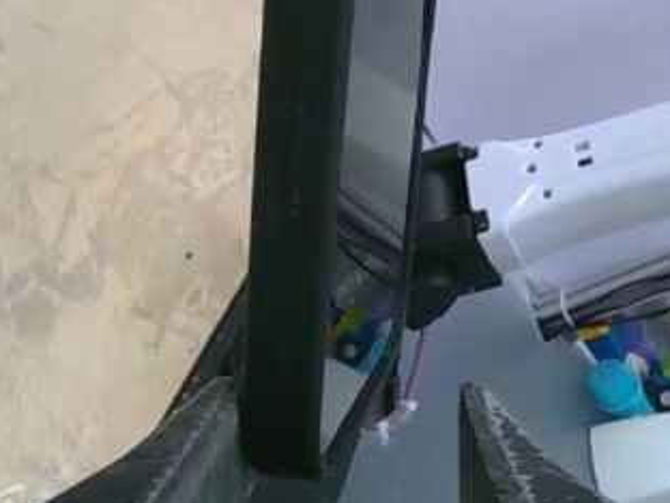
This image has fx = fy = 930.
Q: Pick the farther one: the case at (x=306, y=44) or the point at (x=175, y=31).
A: the point at (x=175, y=31)
Q: I want to know how far the point at (x=99, y=235) is from the camera.
A: ~19.9 inches
Q: Depth check: which is nearer the camera, the point at (x=490, y=228) or the point at (x=604, y=297)?
A: the point at (x=490, y=228)
Q: Give me the depth of the point at (x=65, y=112).
A: ~20.5 inches
